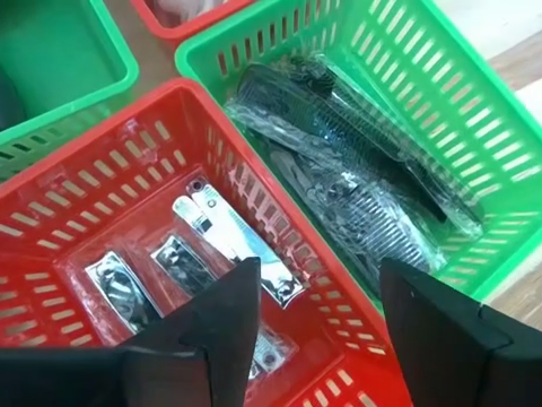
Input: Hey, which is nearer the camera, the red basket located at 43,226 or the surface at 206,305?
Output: The surface at 206,305
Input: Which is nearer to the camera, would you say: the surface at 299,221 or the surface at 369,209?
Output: The surface at 299,221
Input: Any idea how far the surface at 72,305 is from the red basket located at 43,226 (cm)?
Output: 4.1cm
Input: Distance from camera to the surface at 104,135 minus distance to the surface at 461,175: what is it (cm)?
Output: -5.5cm
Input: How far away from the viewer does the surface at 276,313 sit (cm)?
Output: 18.1cm
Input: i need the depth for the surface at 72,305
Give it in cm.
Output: 17.5cm
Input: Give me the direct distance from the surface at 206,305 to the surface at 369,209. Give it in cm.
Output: 12.5cm
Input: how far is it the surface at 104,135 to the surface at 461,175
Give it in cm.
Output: 17.6cm
